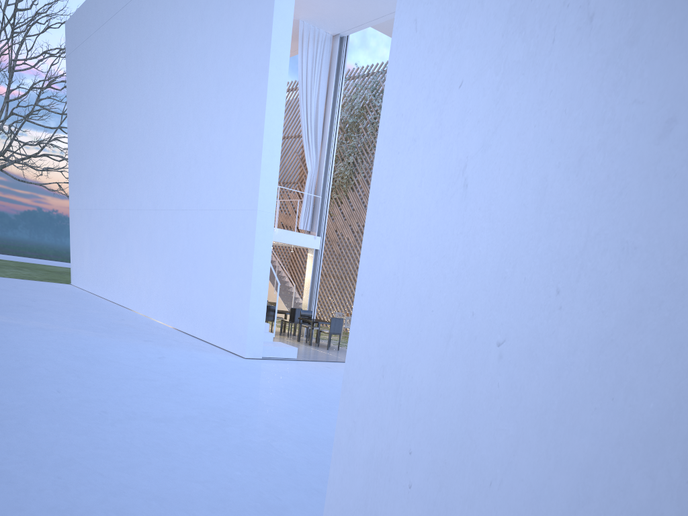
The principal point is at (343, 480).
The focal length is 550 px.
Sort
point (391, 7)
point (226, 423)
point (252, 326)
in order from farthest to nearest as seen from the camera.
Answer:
1. point (391, 7)
2. point (252, 326)
3. point (226, 423)

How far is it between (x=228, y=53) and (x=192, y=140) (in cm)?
105

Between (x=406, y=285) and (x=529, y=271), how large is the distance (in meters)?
0.25

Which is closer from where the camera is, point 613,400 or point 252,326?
point 613,400

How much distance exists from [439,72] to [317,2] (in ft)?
23.3

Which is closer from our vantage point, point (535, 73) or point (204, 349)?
point (535, 73)

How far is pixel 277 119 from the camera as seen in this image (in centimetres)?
499

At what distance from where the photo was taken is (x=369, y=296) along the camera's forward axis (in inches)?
42.3

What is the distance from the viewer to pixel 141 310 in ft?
26.2

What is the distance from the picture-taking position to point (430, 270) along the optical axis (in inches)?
37.2

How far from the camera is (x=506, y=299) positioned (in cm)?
83

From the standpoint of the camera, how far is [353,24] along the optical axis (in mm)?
6594

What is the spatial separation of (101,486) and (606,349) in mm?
1991

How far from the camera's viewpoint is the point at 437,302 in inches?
37.0

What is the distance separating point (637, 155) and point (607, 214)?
2.7 inches

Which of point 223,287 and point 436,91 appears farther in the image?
point 223,287

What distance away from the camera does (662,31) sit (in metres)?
0.63

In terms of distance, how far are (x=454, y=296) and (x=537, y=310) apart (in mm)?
163

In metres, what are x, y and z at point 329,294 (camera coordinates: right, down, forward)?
(-0.27, -3.43, 10.22)

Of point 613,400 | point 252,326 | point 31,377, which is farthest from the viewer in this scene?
point 252,326

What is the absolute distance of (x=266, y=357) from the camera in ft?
19.2

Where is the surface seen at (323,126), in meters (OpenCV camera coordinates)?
(-0.27, -4.69, 7.33)

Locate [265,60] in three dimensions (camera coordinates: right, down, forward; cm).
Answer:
(-69, -367, 483)
